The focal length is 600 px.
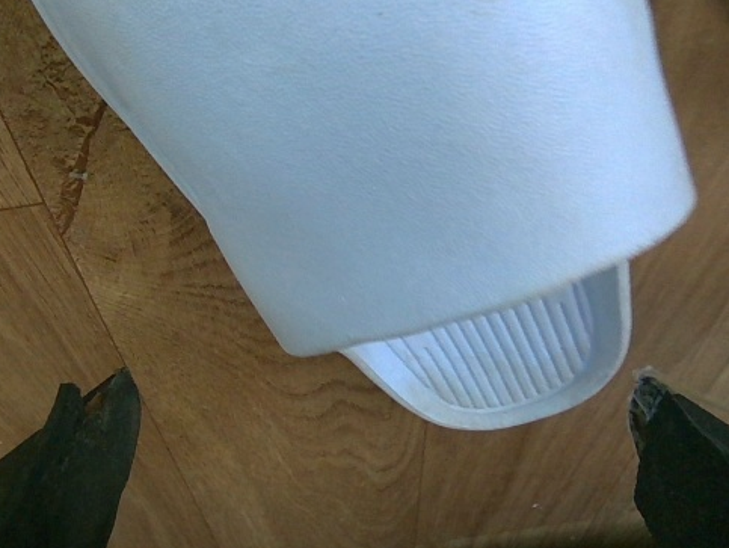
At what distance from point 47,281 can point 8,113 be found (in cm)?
5.4

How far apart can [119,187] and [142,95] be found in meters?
0.07

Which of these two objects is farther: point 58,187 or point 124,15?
point 58,187

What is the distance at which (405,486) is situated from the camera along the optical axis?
0.986 feet

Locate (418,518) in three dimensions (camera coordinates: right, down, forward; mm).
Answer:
(29, 133, 331)

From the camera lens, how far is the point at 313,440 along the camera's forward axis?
254 mm

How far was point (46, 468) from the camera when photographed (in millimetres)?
71

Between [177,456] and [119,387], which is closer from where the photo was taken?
[119,387]

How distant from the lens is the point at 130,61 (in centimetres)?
8.8

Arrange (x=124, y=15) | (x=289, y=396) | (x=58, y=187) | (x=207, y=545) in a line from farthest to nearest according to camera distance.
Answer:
(x=207, y=545)
(x=289, y=396)
(x=58, y=187)
(x=124, y=15)

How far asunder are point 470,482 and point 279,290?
0.23m

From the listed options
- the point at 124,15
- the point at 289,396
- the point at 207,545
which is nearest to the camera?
the point at 124,15

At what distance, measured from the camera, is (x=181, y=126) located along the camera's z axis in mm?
93

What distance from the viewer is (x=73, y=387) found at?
3.21 inches

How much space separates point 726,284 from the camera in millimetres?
224

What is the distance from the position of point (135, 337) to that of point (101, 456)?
112mm

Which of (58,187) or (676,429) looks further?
(58,187)

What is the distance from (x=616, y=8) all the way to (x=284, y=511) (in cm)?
27.3

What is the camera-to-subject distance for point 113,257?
0.17 metres

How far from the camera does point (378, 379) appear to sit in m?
0.19

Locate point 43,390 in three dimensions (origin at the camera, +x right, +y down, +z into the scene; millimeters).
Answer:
(-112, 40, 202)

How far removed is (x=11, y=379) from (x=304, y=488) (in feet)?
0.47

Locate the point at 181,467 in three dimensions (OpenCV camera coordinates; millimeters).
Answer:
(-78, 83, 255)
